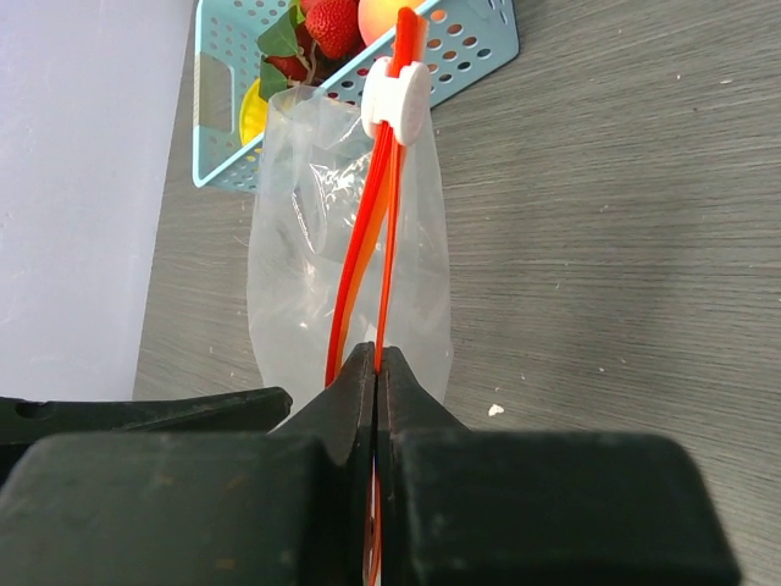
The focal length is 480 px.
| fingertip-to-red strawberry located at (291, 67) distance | 0.264 m |
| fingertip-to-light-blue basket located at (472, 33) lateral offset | right: 0.054 m |
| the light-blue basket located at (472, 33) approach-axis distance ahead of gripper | 0.212 m |
